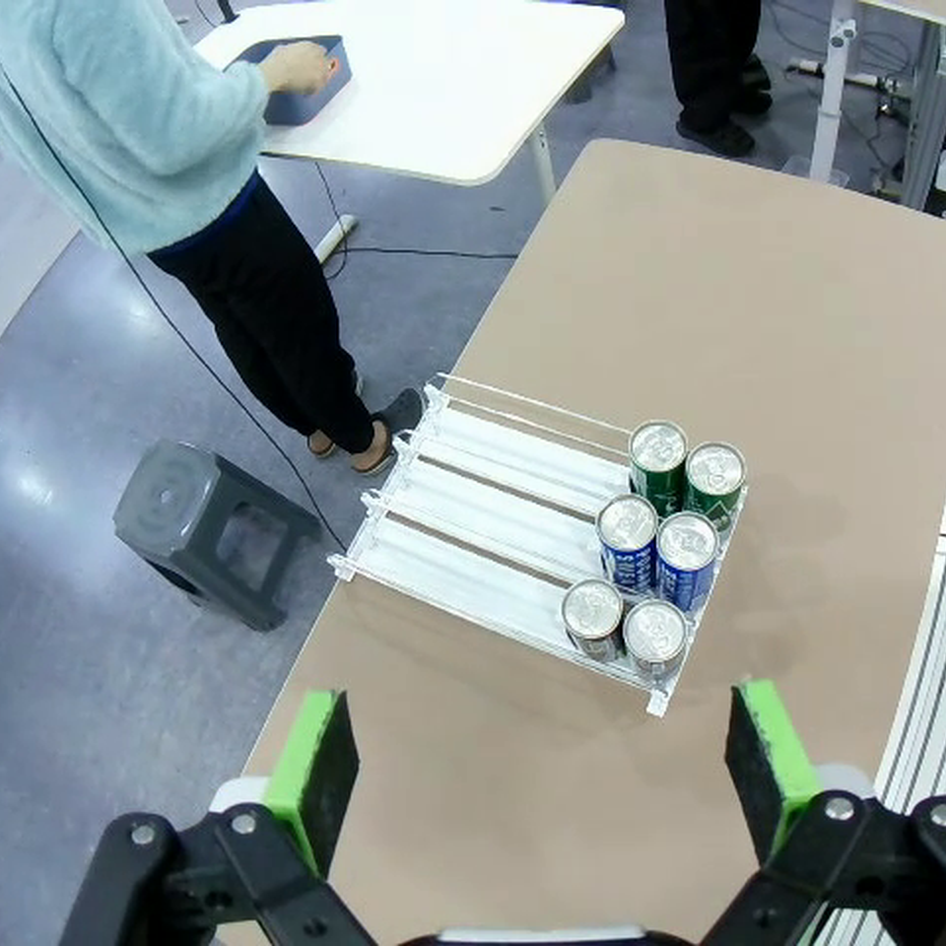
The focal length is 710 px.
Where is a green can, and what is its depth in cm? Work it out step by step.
Location: (655, 444)
Opposite edges: (631, 469), (684, 469)
Size in the image = 684 - 631 = 53 px
Real size ≈ 4.6 cm
Distance = focal length · real size / size in the image = 710 · 4.6 / 53 = 61.6 cm
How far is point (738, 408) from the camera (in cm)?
77.6
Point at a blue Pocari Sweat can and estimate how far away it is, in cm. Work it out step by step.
Location: (629, 521)
Opposite edges: (602, 543), (655, 543)
Size in the image = 655 - 602 = 53 px
Real size ≈ 4.4 cm
Distance = focal length · real size / size in the image = 710 · 4.4 / 53 = 58.9 cm
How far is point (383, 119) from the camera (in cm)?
114.3
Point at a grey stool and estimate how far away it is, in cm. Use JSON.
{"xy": [182, 493], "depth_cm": 142.4}
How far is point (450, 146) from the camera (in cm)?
107.4
